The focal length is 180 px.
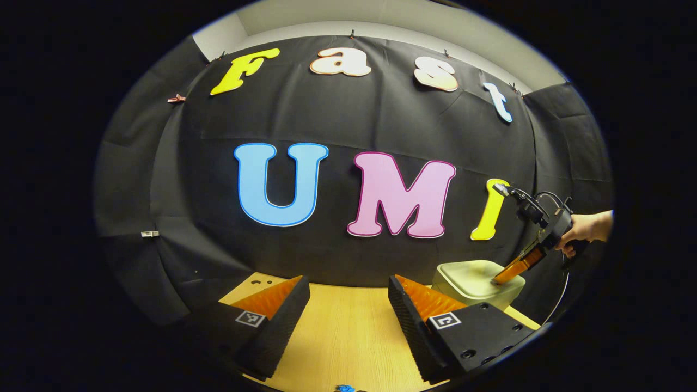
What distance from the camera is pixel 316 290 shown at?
63.6 cm

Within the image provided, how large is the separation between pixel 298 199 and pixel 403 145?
40.0cm

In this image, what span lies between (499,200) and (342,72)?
0.876 m

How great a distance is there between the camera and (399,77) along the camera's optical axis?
0.490m

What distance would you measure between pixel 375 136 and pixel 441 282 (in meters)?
0.514

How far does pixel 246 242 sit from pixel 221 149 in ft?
1.395

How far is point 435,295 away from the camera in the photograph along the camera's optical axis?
9.3cm

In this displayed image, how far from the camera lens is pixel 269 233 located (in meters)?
0.591

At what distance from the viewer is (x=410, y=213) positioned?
0.557 metres

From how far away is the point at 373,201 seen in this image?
0.555 meters

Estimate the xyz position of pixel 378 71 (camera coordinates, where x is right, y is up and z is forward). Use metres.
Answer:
(0.116, 0.571, 0.495)

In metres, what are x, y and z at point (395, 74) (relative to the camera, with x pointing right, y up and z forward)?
(0.181, 0.559, 0.491)

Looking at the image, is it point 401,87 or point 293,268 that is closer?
point 401,87

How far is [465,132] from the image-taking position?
1.645 ft

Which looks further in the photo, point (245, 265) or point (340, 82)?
point (245, 265)

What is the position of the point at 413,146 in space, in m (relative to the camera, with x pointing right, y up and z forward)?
(0.215, 0.205, 0.524)

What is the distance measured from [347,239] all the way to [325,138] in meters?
0.398

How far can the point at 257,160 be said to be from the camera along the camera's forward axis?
52.0 cm

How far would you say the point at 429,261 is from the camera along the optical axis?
1.971 ft

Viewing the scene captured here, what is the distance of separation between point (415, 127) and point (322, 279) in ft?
2.457

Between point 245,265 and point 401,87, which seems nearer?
point 401,87
